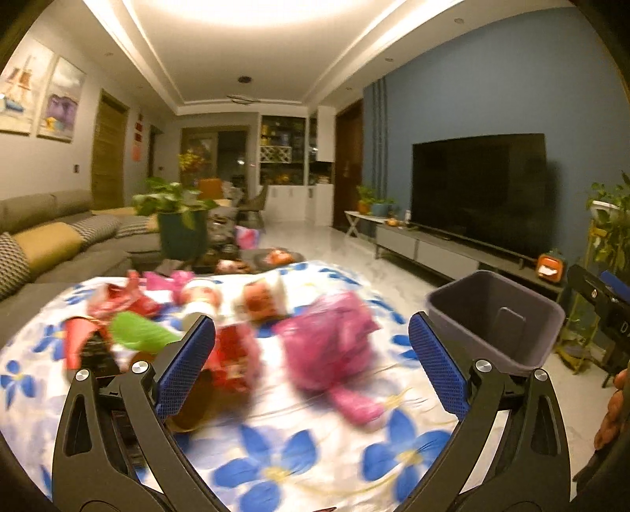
Between the spot at 472,301 and the spot at 419,143, the lens is nearest to the spot at 472,301.
Looking at the spot at 450,272 and the spot at 251,391, the camera sits closer to the spot at 251,391.
The camera is separated from the spot at 131,254 by 1.35 m.
When the spot at 488,199 and the spot at 363,104 are compared by distance to the camera, the closer is the spot at 488,199.
